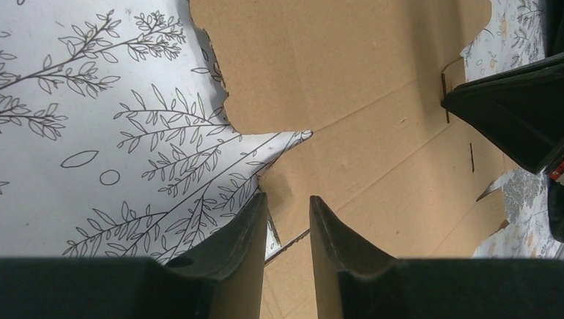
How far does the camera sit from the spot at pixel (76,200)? 0.110m
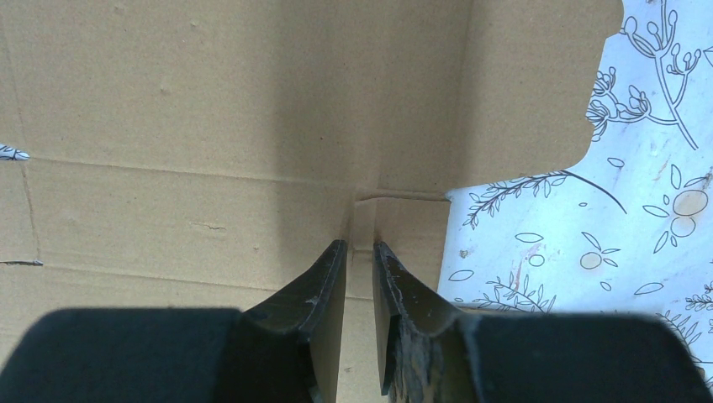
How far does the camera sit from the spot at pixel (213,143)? 0.140m
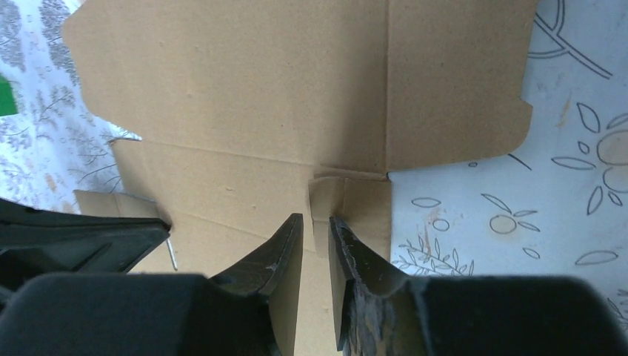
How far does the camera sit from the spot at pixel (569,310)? 0.031m
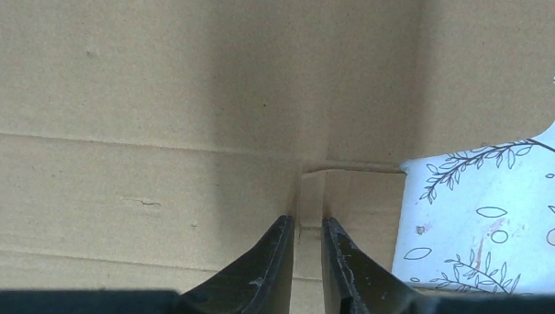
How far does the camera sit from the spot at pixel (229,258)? 0.157m
